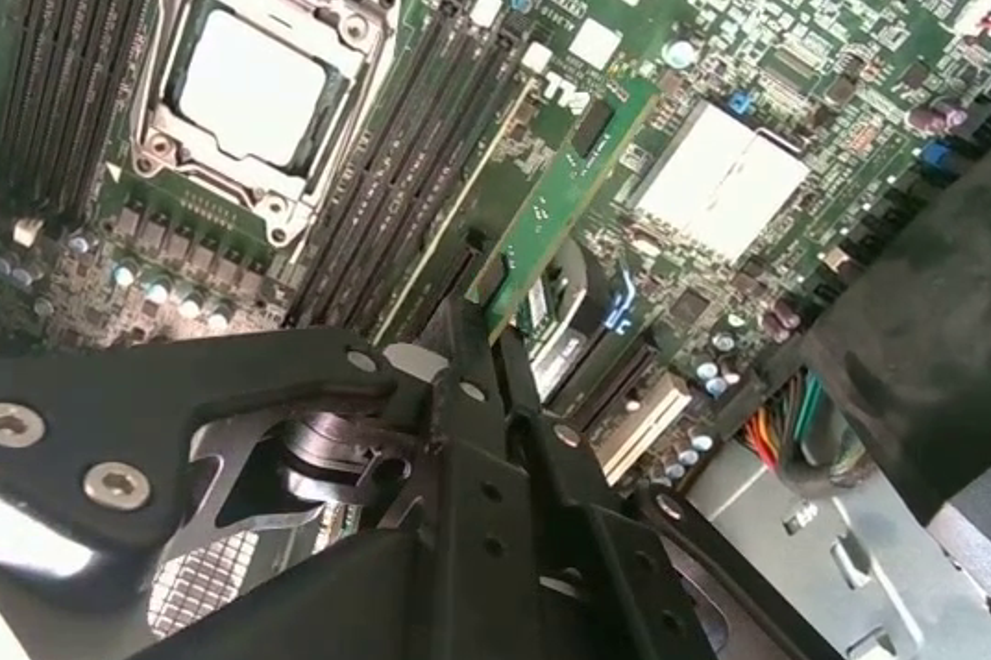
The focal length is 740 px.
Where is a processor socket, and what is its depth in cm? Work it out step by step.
Position in the image: (252, 84)
Edge pixels: (148, 63), (363, 123)
Size in pixels = √((363 − 148)² + (123 − 63)²) = 223 px
Actual size ≈ 7.7 cm
Distance = focal length × actual size / size in pixels = 740 × 7.7 / 223 = 25.6 cm
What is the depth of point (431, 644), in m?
0.07
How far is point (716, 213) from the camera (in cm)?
25.7
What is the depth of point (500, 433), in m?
0.12
